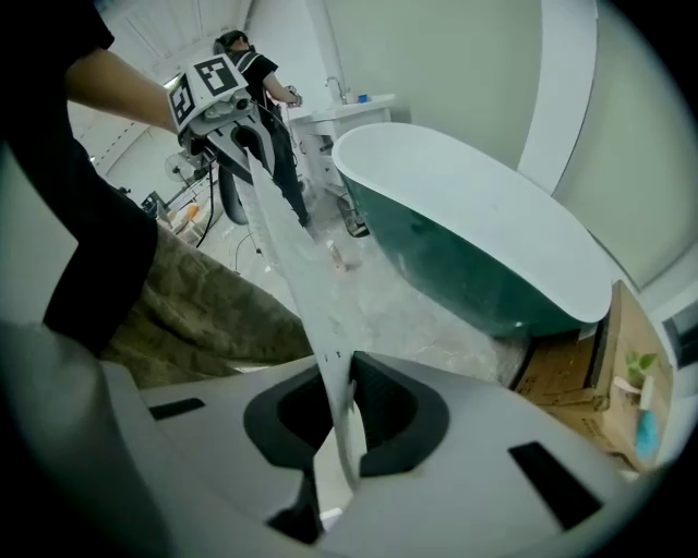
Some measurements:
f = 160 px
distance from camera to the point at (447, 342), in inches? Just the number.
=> 30.1
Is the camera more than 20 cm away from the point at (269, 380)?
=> no
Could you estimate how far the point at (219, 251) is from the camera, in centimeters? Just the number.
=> 159.0
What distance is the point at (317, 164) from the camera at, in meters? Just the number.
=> 1.264
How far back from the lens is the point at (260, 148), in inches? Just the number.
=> 7.6
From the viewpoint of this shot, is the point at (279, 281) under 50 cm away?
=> no
